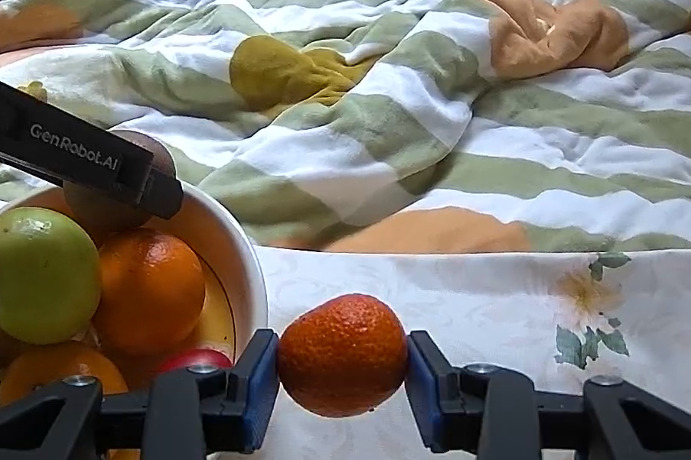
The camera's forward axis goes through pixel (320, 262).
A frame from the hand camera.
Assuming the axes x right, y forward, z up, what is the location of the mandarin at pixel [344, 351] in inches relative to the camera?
(0.1, 4.8, -1.2)
